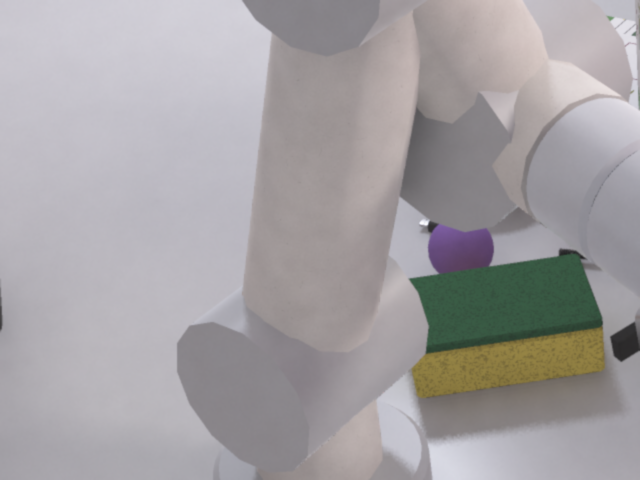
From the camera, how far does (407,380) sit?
1.14 m

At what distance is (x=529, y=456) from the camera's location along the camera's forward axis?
1.06 meters

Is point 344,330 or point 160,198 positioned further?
point 160,198

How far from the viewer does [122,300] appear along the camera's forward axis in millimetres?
1247

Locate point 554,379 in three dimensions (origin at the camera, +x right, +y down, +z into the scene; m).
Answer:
(0.140, 0.083, 1.120)

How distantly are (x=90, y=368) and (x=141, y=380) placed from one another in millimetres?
39

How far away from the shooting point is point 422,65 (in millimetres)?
840

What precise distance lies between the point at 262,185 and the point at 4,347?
0.38 meters

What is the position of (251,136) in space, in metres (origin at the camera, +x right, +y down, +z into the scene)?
(-0.052, -0.078, 1.413)

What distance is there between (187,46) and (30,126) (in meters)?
0.16

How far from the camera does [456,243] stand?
1190 millimetres

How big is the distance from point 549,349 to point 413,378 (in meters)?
0.09

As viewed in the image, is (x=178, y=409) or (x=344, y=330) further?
(x=178, y=409)

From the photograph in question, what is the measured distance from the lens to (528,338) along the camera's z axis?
1101 mm

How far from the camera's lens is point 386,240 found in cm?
91.2

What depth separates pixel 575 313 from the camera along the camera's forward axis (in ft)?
3.63

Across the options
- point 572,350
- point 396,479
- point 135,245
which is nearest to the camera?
point 396,479

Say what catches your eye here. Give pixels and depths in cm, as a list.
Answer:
- ball (459, 249): 119.0 cm
